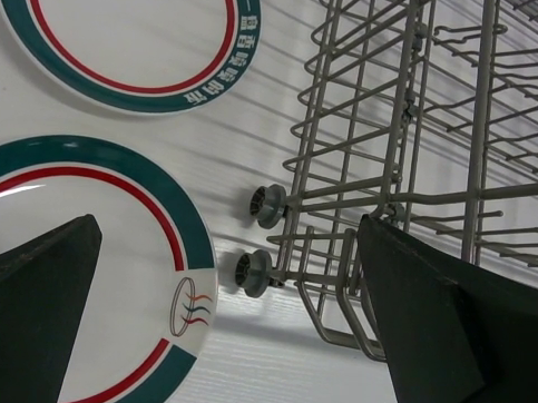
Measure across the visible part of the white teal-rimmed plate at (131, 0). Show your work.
True span ≈ 19.9 cm
Edges: (1, 9), (260, 9)
Span in pixels = 260 − 1 = 259 px
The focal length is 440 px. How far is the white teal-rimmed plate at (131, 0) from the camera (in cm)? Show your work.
Distance from the camera = focal length × true span ÷ span in pixels = 440 × 19.9 ÷ 259 = 33.8 cm
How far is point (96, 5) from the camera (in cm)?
32.8
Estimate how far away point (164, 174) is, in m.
0.31
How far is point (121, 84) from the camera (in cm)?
32.3
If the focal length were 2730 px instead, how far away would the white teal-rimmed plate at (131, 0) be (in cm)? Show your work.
Distance from the camera = focal length × true span ÷ span in pixels = 2730 × 19.9 ÷ 259 = 209.8 cm
